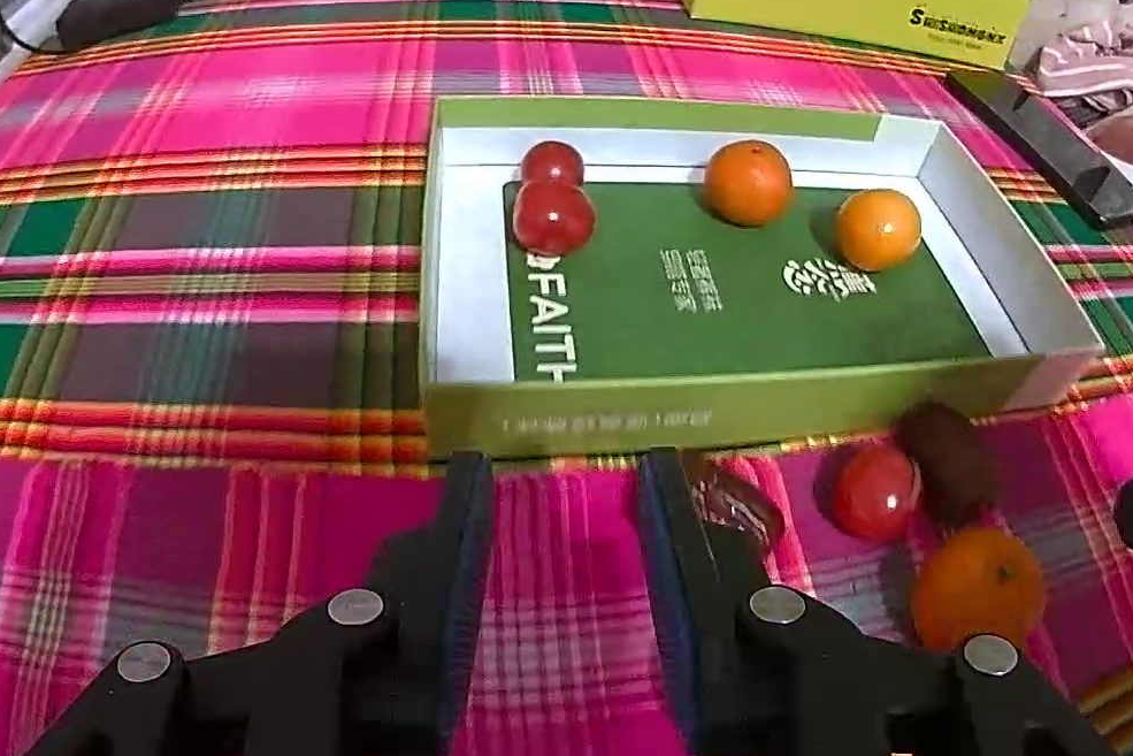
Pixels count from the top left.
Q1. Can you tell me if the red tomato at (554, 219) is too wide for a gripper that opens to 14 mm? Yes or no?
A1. yes

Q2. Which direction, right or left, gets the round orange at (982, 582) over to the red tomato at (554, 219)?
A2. left

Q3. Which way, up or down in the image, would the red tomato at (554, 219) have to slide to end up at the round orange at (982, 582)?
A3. down

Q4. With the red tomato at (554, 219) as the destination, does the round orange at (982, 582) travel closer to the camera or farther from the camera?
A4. farther

